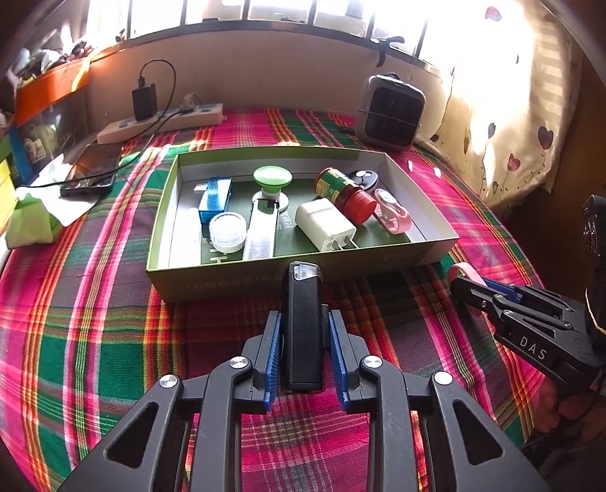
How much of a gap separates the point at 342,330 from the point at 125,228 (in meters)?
0.202

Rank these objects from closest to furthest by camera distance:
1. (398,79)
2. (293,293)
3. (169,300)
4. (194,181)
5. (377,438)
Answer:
1. (377,438)
2. (293,293)
3. (169,300)
4. (194,181)
5. (398,79)

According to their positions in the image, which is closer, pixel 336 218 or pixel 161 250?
pixel 161 250

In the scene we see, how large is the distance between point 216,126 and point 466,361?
1.530ft

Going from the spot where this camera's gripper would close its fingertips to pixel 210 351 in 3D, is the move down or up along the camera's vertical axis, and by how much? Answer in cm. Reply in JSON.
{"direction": "down", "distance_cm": 2.1}

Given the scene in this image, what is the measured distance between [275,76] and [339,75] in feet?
0.480

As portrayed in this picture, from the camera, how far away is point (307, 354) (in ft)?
0.314

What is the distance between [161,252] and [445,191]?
15.18 inches

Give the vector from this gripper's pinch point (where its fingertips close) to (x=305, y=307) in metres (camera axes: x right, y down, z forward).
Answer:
(0.002, -0.011, -0.022)

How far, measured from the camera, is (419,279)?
18.4cm

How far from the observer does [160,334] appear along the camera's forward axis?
12.1 cm

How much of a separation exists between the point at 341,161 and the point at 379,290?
0.162 metres

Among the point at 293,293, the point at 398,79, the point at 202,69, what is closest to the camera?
the point at 293,293

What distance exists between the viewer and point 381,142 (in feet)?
1.189

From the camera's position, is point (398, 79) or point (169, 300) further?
point (398, 79)

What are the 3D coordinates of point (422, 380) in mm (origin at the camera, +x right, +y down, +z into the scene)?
(44, 45, 69)

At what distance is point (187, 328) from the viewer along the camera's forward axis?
128mm

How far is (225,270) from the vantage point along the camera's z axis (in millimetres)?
124

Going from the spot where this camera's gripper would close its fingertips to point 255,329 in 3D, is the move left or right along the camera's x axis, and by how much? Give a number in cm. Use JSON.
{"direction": "left", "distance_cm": 2.8}

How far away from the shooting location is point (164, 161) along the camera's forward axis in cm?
24.7

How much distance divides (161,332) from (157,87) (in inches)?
20.93

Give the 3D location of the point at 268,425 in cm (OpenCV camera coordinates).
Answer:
(-1.8, 9.0, 10.1)

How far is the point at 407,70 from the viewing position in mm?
399

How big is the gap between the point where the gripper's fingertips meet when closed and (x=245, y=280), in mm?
40

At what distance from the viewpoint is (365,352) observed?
3.33 inches

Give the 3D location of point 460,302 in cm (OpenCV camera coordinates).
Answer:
(14.4, 4.1, 17.5)

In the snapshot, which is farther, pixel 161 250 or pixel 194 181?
pixel 194 181
